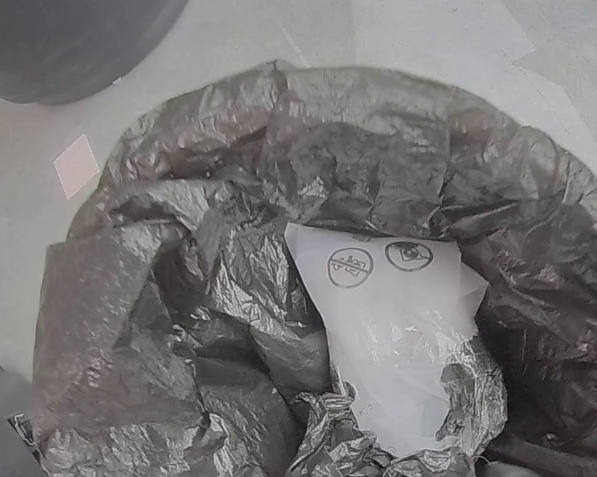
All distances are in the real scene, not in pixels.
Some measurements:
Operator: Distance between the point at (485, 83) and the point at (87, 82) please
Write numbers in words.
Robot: forty-one centimetres
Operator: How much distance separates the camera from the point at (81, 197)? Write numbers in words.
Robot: thirty-seven centimetres
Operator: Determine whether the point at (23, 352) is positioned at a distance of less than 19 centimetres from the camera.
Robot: no
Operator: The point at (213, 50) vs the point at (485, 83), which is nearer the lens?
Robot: the point at (485, 83)
